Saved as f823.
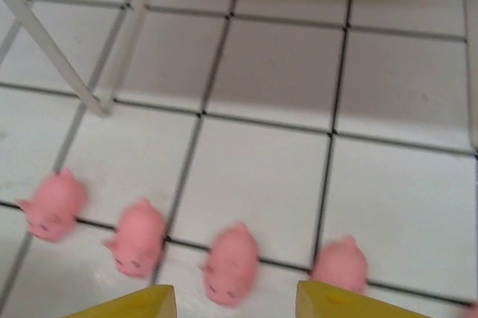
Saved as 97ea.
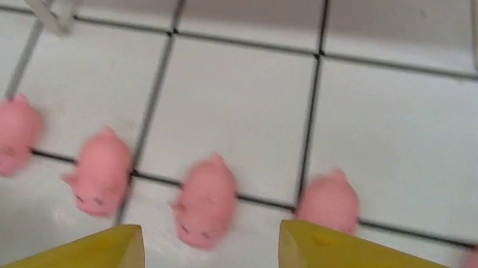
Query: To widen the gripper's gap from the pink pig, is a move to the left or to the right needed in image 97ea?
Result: Right
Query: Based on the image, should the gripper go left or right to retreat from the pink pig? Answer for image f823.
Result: Right
